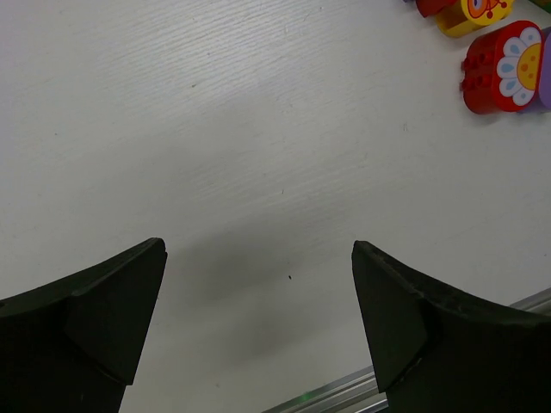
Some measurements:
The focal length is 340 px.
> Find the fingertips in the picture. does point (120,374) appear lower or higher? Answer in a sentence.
In the picture, point (120,374) appears lower than the fingertips.
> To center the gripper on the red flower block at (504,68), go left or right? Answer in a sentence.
From the hand's current position, the red flower block at (504,68) is to the right.
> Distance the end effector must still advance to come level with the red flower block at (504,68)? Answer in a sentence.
Ignoring sideways offset, the red flower block at (504,68) is ahead of the fingertips along the tool axis by 6.1 inches.
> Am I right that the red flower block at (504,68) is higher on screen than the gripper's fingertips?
Yes.
